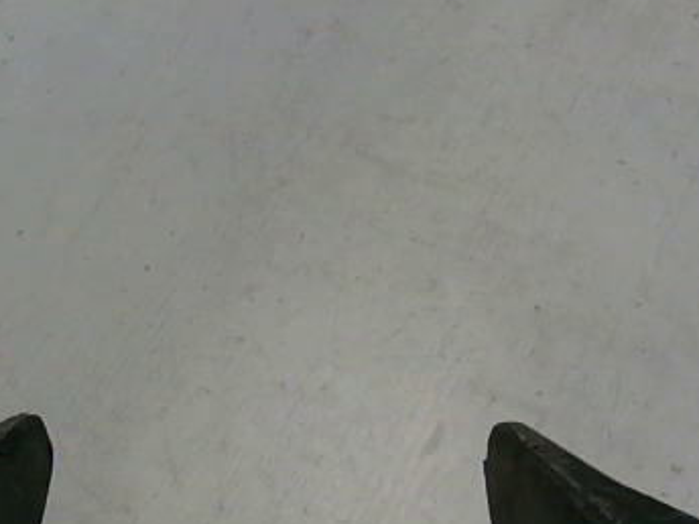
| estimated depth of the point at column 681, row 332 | 29 cm |
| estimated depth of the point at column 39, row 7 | 41 cm |
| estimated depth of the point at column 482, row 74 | 35 cm |
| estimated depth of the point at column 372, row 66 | 36 cm |
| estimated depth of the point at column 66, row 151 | 36 cm |
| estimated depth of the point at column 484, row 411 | 28 cm |
